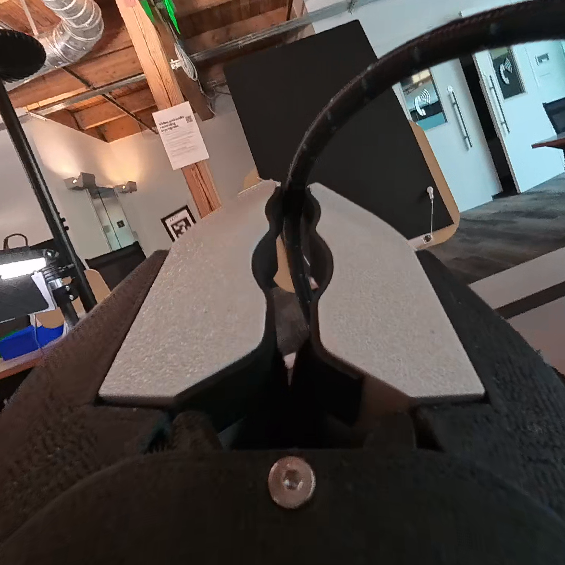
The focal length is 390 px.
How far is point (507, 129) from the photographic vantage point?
4.499 metres

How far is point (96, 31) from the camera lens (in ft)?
8.733

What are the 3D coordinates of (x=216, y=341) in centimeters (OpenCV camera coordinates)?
(-1.2, 1.0, 7.6)

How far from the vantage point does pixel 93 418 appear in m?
0.066

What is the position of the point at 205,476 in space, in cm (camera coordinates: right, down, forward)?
(-1.0, 2.4, 5.6)

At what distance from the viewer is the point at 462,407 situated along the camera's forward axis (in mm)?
66

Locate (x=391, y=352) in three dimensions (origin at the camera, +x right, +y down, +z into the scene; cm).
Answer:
(2.0, 1.2, 7.3)

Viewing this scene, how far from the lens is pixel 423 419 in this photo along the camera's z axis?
6.5 centimetres

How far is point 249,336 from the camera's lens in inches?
3.01

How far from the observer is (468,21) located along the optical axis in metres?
0.063

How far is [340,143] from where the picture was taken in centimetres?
66.1

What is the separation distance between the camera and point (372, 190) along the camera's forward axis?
0.653 m
